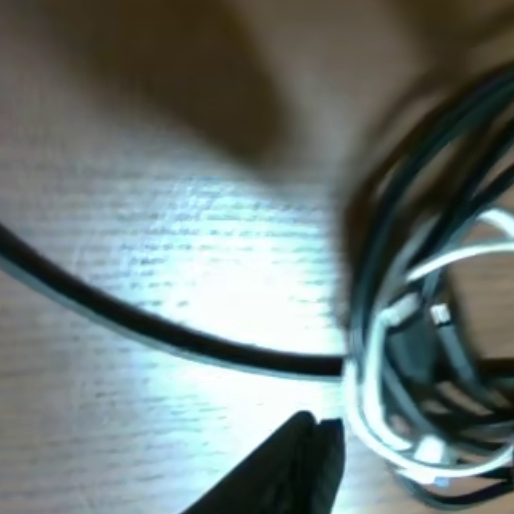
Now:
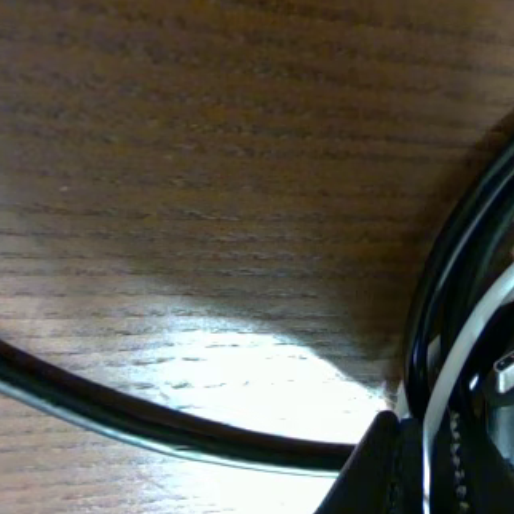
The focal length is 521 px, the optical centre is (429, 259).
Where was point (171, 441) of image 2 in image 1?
[175, 347]
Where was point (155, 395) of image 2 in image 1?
[163, 310]
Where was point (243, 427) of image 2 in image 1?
[229, 338]
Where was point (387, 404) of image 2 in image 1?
[337, 321]
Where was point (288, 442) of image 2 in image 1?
[263, 352]
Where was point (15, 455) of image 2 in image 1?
[60, 359]
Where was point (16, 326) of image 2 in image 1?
[67, 254]
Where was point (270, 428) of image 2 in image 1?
[249, 340]
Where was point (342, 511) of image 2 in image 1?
on the gripper
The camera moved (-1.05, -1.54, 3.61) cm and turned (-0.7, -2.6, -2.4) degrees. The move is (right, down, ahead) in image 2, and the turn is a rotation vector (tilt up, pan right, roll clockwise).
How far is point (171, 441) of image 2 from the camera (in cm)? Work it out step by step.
In image 1: (175, 347)
Lens distortion: small
Corrected for the turn = (175, 347) rotated by (0.7, 2.6, 2.4) degrees = (201, 329)
Shift in y = 329 - 441 = -112 px
Pixels from centre = 329 - 259 = 70 px
Depth = (focal length · move down - pixels from centre · move ahead) / shift = (521 · (-1.54) - 70 · 3.61) / (-112) = (-802.34 - 252.7) / (-112) = -1055.04 / (-112) = 9.4 cm
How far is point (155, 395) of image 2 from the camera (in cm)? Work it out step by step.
In image 1: (163, 310)
Lens distortion: small
Corrected for the turn = (163, 310) rotated by (0.7, 2.6, 2.4) degrees = (191, 292)
Shift in y = 292 - 395 = -103 px
Pixels from centre = 292 - 259 = 33 px
Depth = (focal length · move down - pixels from centre · move ahead) / shift = (521 · (-1.54) - 33 · 3.61) / (-103) = (-802.34 - 119.13) / (-103) = -921.47 / (-103) = 8.9 cm
